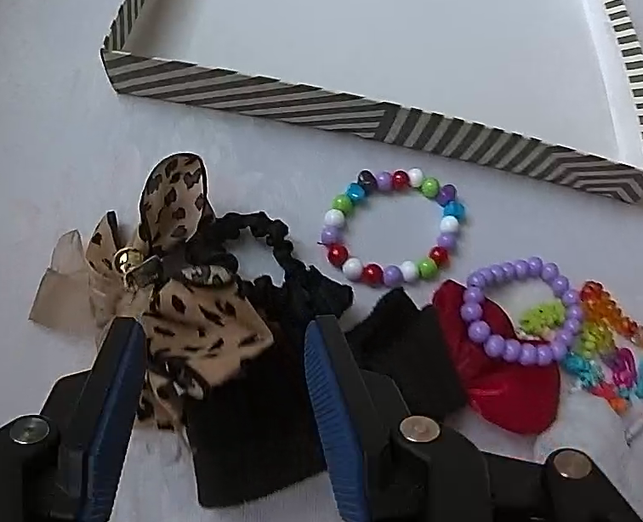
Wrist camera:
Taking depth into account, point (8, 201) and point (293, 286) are 0.151 meters apart.
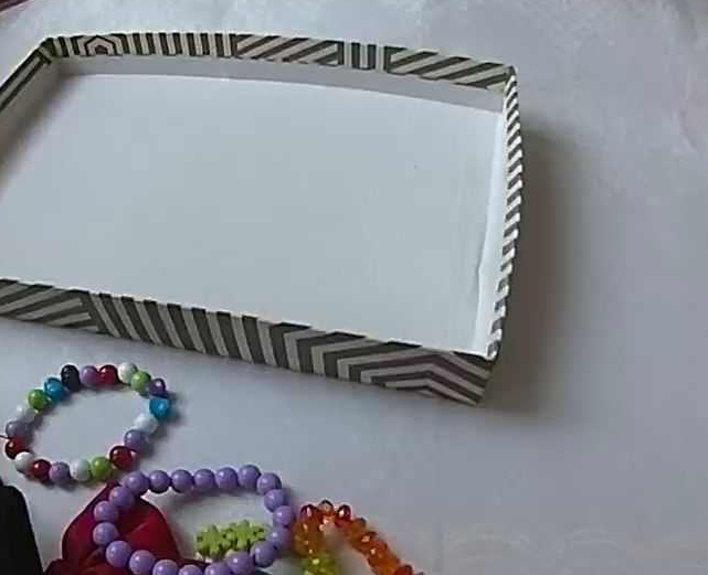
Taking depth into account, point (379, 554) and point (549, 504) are 0.075 meters apart.
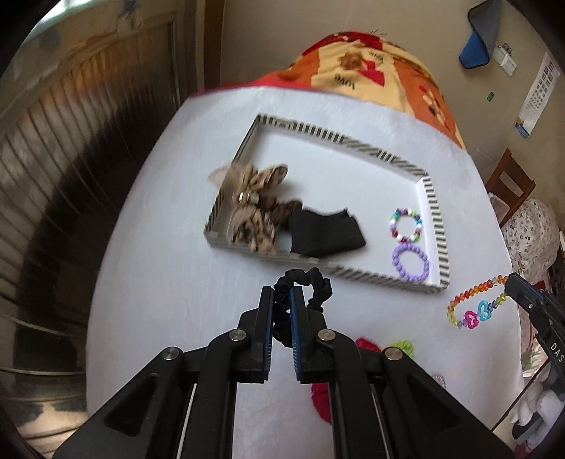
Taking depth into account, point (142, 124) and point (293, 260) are 0.449 meters apart.
